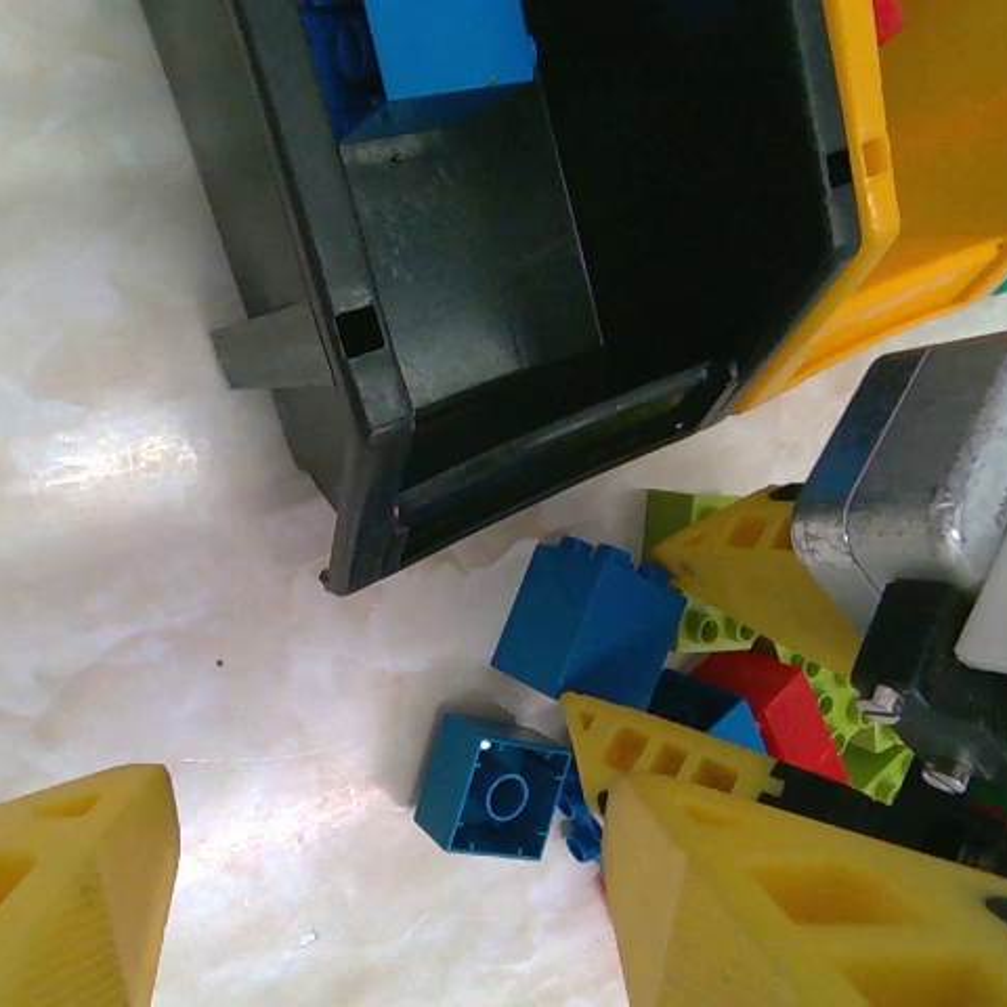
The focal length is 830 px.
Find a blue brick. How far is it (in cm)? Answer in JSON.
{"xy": [494, 777], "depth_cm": 22.0}
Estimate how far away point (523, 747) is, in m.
0.226
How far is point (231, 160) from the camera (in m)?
0.164
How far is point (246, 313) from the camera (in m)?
0.196
